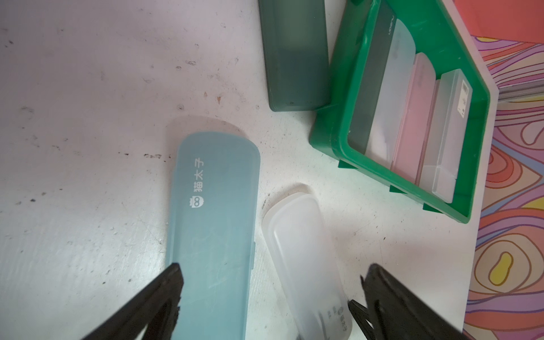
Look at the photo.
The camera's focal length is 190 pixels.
Which side of centre, right or left, is the only one the part of the green storage box located at [424, 16] is absent from?
Answer: left
From which side should air be blown at the pink case located at [414, 124] to move it toward the photo's middle, right or left?
Answer: right
